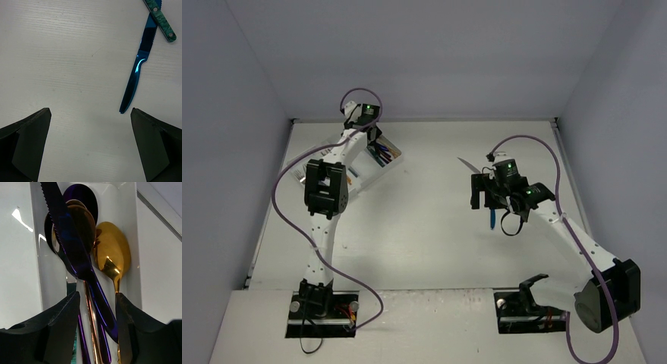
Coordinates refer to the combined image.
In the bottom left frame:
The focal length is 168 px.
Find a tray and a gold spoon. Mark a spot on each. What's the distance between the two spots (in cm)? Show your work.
Tray: at (134, 235), depth ≈ 18.1 cm
Gold spoon: at (112, 252), depth ≈ 18.6 cm
Difference in the image plane ≈ 2.9 cm
Depth difference = 18.6 − 18.1 = 0.5 cm
Distance = √(difference in the image plane² + depth difference²) = √(2.9² + 0.5²) = 2.9 cm
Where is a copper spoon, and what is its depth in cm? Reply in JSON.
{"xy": [82, 222], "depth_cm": 16.2}
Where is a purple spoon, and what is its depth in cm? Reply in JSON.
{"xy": [81, 193], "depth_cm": 16.7}
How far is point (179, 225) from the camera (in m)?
0.228
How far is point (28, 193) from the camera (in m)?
0.170
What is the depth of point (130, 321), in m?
0.081
